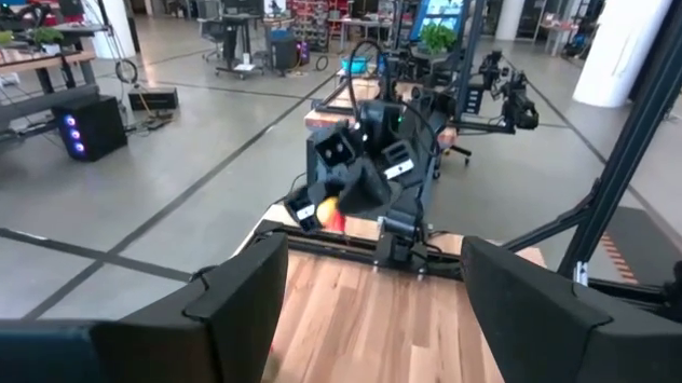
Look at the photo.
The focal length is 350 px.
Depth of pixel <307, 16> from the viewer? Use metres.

5.81 m.

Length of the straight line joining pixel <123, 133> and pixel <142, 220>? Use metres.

1.50 m.

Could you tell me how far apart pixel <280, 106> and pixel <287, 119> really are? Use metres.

0.52 m.

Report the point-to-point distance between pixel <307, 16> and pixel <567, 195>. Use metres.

4.81 m.

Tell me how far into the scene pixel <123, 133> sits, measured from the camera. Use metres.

3.46 m.

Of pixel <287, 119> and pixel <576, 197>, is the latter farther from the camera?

No.

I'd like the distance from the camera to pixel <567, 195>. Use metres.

2.91 m.

